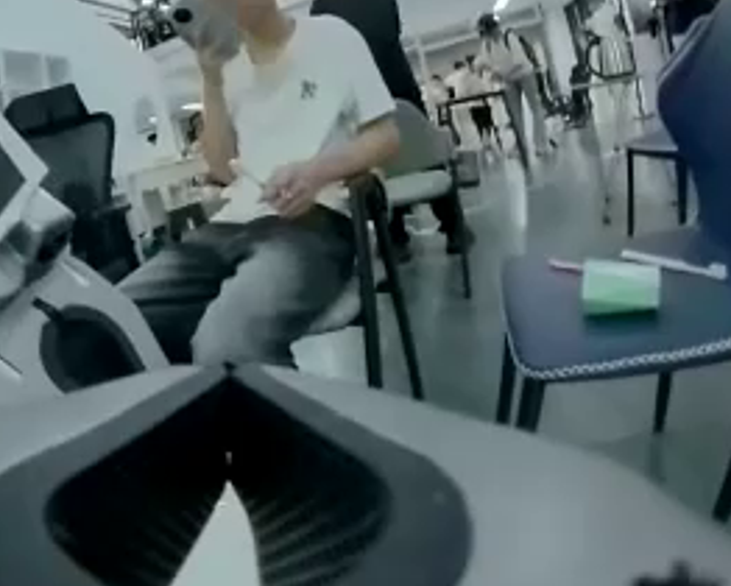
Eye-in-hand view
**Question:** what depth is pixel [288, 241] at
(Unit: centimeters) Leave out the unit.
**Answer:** 68.9

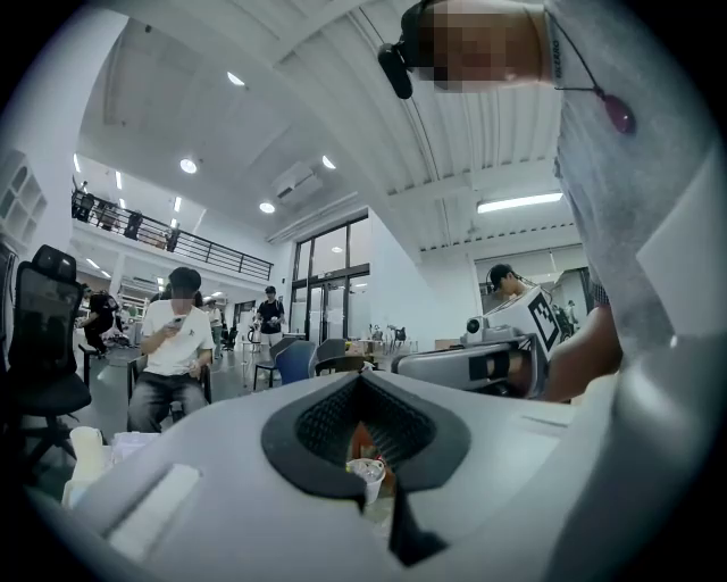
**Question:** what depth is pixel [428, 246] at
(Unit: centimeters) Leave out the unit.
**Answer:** 346.2

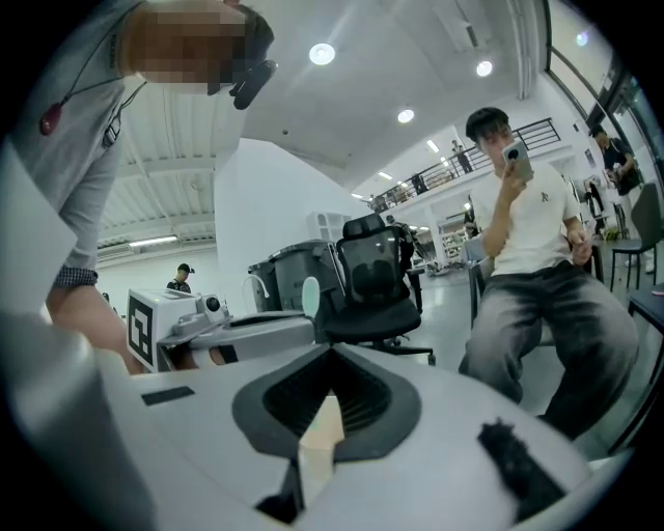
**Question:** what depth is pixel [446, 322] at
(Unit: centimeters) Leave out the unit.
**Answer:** 137.9

